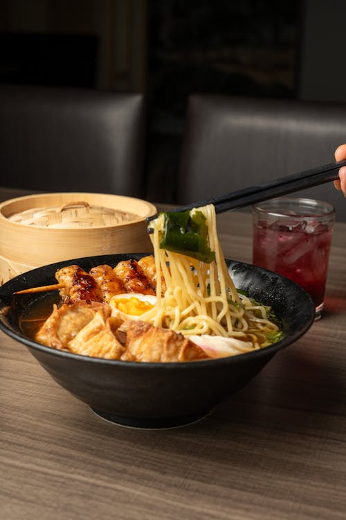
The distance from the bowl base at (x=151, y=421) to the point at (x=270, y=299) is 0.146 metres.
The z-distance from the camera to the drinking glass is 0.894 metres.
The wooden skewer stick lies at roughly 0.793 metres from the camera.
